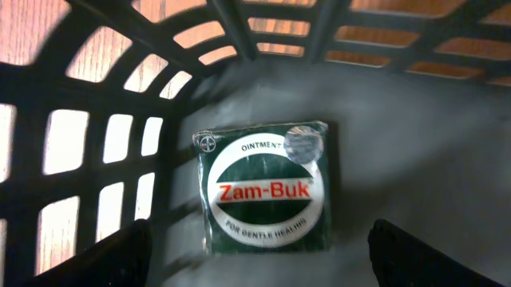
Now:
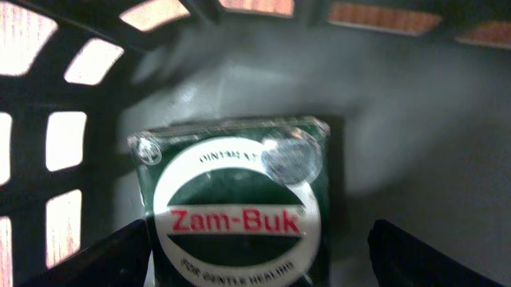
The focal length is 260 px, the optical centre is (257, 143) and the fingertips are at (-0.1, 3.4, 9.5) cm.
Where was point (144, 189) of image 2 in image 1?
[201, 170]
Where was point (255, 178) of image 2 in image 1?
[279, 160]
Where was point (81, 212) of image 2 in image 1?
[153, 189]
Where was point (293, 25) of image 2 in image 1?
[302, 62]
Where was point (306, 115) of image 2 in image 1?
[312, 121]
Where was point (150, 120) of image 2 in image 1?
[201, 126]
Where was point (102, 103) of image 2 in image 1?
[173, 112]
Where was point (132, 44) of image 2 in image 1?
[197, 72]
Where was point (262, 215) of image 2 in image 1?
[284, 186]
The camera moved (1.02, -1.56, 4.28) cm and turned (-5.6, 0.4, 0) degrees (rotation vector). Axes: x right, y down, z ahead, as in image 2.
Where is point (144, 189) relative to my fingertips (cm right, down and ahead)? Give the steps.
In image 1: (201, 170)
Lens distortion: small
Corrected for the turn = (201, 170) rotated by (5.6, -0.4, 0) degrees = (199, 145)
Shift in x = 199 − 144 = 55 px
Pixels from centre = 199 − 257 = -58 px
Depth = (focal length × move right − pixels from centre × move ahead) ÷ shift = (260 × 1.02 − (-58) × 4.28) ÷ 55 = (265.2 − (-248.24)) ÷ 55 = 513.44 ÷ 55 = 9.3 cm
Right of the camera = (x − centre x) × depth ÷ focal length = (144 − 257) × 9.3 ÷ 260 = -4.0 cm
Down from the camera = (y − centre y) × depth ÷ focal length = (189 − 143) × 9.3 ÷ 260 = 1.6 cm
Offset = (right, down, depth) − fingertips = (-4.0, 1.6, 9.3) − (-0.1, 3.4, 9.5) = (-3.9, -1.8, -0.2) cm
Between the fingers? maybe
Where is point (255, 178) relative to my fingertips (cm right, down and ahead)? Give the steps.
In image 1: (279, 160)
Lens distortion: small
Corrected for the turn = (279, 160) rotated by (5.6, -0.4, 0) degrees = (277, 135)
Shift in y = 135 − 178 = -43 px
Pixels from centre = 135 − 143 = -8 px
Depth = (focal length × move down − pixels from centre × move ahead) ÷ shift = (260 × (-1.56) − (-8) × 4.28) ÷ (-43) = (-405.6 − (-34.24)) ÷ (-43) = -371.36 ÷ (-43) = 8.6 cm
Right of the camera = (x − centre x) × depth ÷ focal length = (255 − 257) × 8.6 ÷ 260 = -0.1 cm
Down from the camera = (y − centre y) × depth ÷ focal length = (178 − 143) × 8.6 ÷ 260 = 1.2 cm
Offset = (right, down, depth) − fingertips = (-0.1, 1.2, 8.6) − (-0.1, 3.4, 9.5) = (0.0, -2.2, -0.9) cm
Between the fingers? no
